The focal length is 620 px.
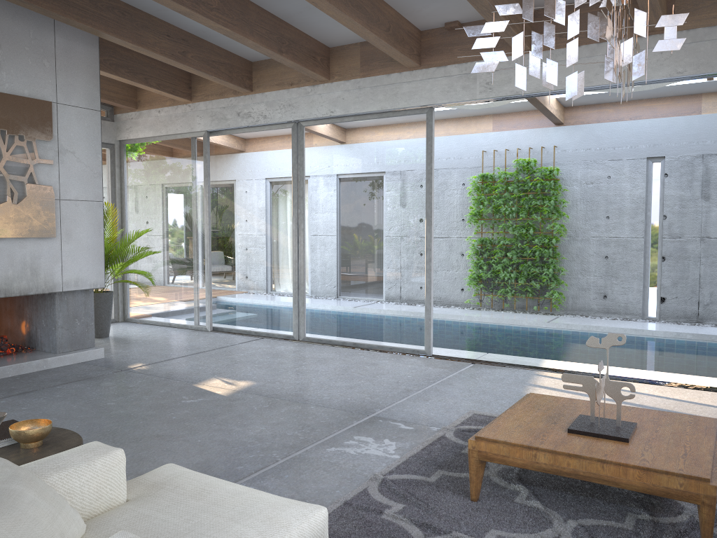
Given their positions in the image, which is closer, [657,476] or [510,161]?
[657,476]

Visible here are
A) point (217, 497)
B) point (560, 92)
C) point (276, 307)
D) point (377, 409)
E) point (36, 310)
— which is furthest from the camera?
point (276, 307)

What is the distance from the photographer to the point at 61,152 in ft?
20.8

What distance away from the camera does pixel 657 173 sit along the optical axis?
30.9 feet

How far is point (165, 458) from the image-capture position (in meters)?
3.84

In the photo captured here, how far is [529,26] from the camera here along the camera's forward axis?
19.5 feet

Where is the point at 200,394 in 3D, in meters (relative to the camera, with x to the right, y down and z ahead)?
(-1.35, 1.07, 5.31)

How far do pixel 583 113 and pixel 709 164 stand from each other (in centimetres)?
202

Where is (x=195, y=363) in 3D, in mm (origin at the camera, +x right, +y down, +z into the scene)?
(-1718, 994, 6554)

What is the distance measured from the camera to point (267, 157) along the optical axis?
26.2 ft

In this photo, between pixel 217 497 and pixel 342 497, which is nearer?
pixel 217 497

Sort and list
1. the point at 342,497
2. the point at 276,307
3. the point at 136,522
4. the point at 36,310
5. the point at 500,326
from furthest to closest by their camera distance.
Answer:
the point at 500,326 > the point at 276,307 > the point at 36,310 > the point at 342,497 > the point at 136,522

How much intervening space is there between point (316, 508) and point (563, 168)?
871 centimetres

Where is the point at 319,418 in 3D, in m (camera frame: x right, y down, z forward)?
(-0.29, 1.12, 4.64)

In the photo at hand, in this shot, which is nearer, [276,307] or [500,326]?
[276,307]

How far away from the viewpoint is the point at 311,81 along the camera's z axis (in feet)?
24.2

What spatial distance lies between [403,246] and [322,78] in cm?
215

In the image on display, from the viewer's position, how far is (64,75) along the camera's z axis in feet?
20.7

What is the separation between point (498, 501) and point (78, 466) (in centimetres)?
202

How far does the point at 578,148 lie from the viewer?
9.92m

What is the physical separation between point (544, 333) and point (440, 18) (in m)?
4.65

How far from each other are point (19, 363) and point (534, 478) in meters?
4.99

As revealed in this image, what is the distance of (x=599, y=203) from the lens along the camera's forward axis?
9.81 metres
